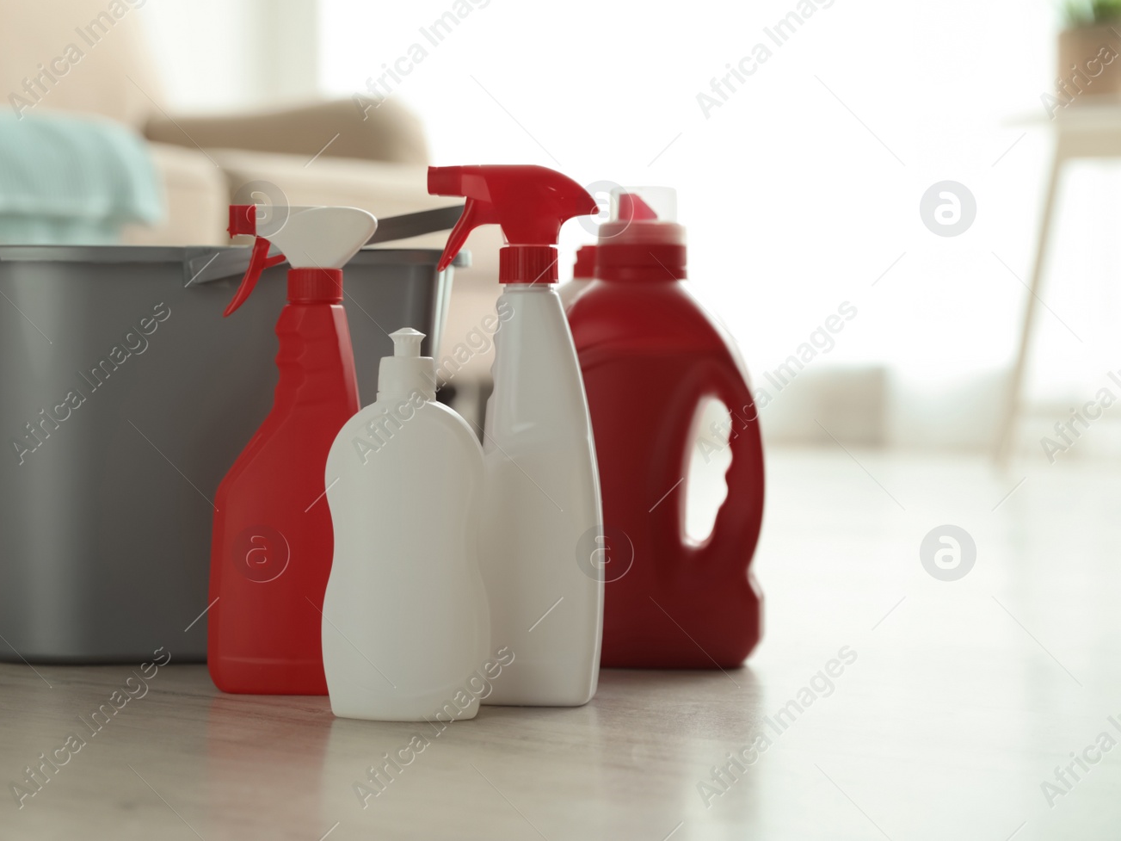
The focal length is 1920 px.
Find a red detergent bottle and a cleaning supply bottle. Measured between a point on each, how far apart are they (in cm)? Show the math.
Red detergent bottle: pixel (287, 462), depth ≈ 100.7 cm
Cleaning supply bottle: pixel (532, 442), depth ≈ 98.3 cm
Offset across the image ≈ 12.8 cm
Depth offset = 100.7 - 98.3 = 2.4 cm
Straight-line distance = √(offset across the image² + depth offset²) = √(12.8² + 2.4²) = 13.0 cm
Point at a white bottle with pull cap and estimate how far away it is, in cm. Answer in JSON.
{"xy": [405, 553], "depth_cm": 94.6}
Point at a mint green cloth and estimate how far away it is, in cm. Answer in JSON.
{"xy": [28, 170], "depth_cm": 195.1}
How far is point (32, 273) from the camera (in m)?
1.06
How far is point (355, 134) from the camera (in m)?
2.46
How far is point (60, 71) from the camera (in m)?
2.53
